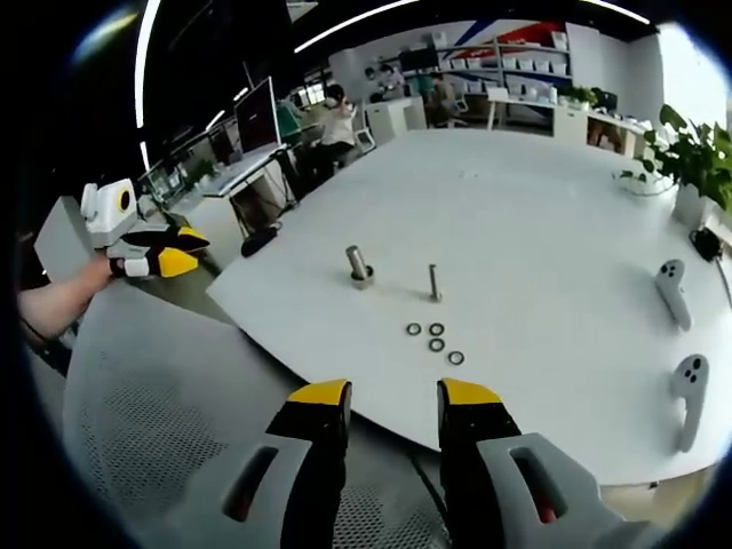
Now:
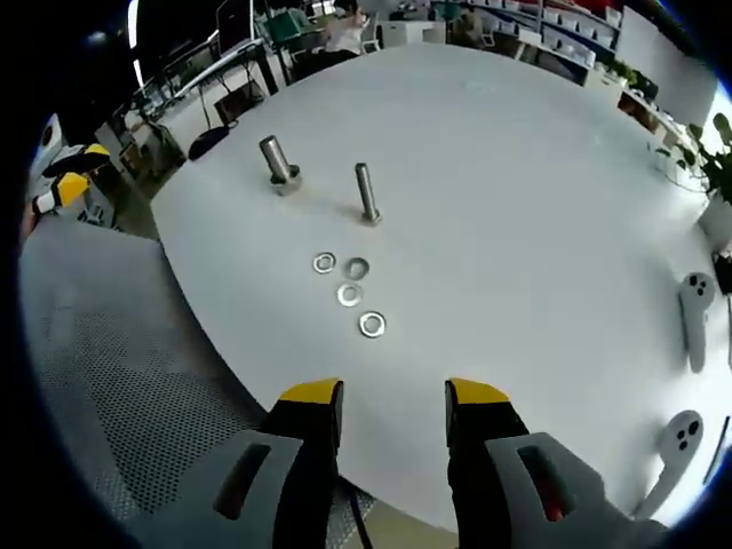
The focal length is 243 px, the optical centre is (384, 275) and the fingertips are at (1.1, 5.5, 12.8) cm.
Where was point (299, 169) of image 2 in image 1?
[372, 269]
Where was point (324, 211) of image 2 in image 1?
[401, 296]
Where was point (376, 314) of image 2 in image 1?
[457, 353]
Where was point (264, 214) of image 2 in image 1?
[350, 303]
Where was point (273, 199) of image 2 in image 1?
[354, 292]
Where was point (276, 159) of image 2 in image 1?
[358, 264]
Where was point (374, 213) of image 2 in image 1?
[438, 294]
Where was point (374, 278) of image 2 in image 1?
[450, 333]
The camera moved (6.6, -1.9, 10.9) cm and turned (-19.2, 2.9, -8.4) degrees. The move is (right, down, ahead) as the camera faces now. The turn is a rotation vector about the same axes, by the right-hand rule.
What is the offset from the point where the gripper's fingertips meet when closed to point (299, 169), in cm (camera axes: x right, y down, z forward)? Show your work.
Same point in image 1: (372, 269)
Lens distortion: too large to triangulate
Depth ≈ 23.4 cm
Right of the camera ≈ -9.3 cm
Down from the camera ≈ -11.4 cm
From the fingertips = (right, down, depth) - fingertips = (-9.3, -11.4, 23.4) - (1.1, 5.5, 12.8) = (-10.4, -16.9, 10.6) cm
Would closing now pinch that exact spot? no
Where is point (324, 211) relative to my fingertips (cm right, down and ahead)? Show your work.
Same point in image 1: (401, 296)
Lens distortion: small
Corrected for the turn = (401, 296) rotated by (19.2, -2.9, 8.4) degrees = (392, 215)
Disparity in x = 392 - 324 = 68 px
Pixels from centre = 392 - 384 = 8 px
Depth = (focal length × move right - pixels from centre × move ahead) / disparity = (243 × 6.6 - 8 × 10.9) / 68 = (1603.8 - 87.2) / 68 = 1516.6 / 68 = 22.3 cm
Right of the camera ≈ -5.8 cm
Down from the camera ≈ -6.1 cm
From the fingertips = (right, down, depth) - fingertips = (-5.8, -6.1, 22.3) - (1.1, 5.5, 12.8) = (-6.9, -11.6, 9.5) cm
Would closing now pinch that exact spot? no
